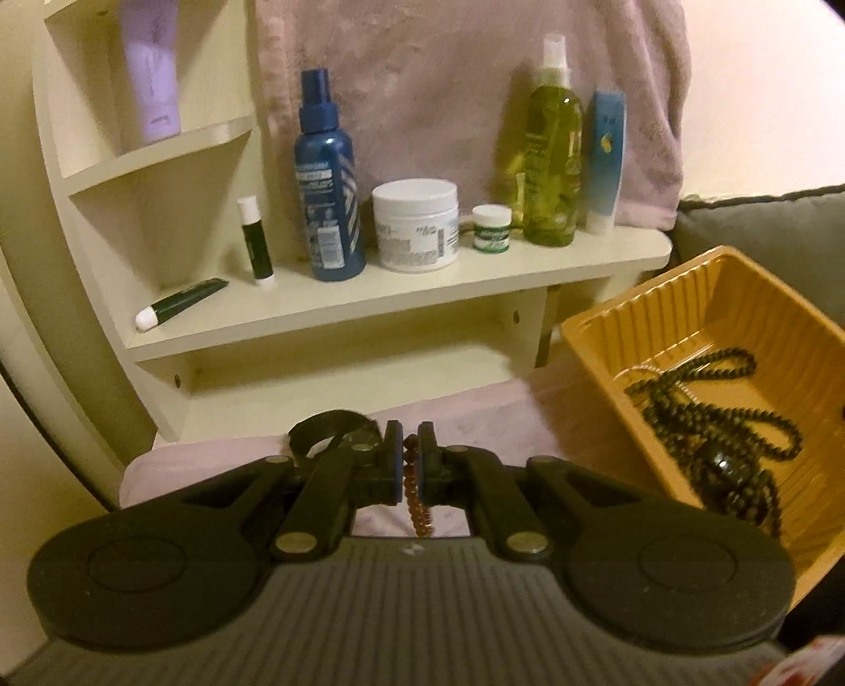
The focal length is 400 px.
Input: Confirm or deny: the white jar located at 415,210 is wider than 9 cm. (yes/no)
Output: No
